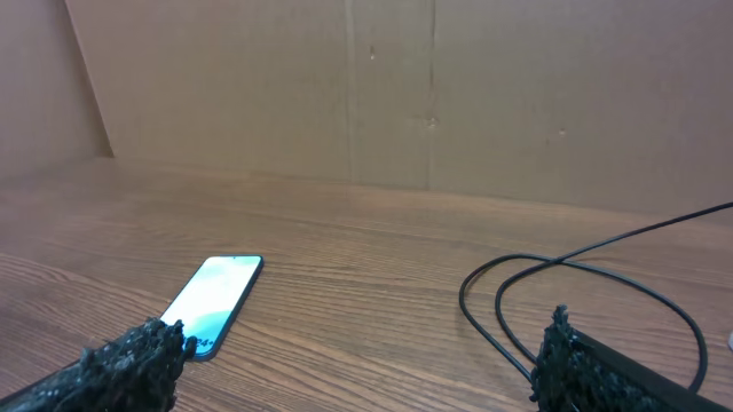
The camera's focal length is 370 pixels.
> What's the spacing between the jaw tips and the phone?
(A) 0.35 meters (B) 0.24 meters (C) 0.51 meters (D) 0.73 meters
A
